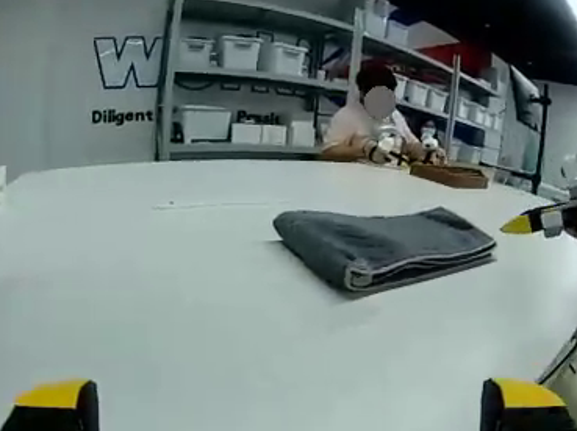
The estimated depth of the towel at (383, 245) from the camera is 15.0 inches.
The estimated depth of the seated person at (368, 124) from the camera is 66.8 inches.
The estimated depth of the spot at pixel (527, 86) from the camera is 64.9 inches.
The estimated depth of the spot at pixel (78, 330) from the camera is 9.1 inches.
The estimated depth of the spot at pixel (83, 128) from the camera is 89.5 inches.
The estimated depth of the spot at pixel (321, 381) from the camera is 8.5 inches.
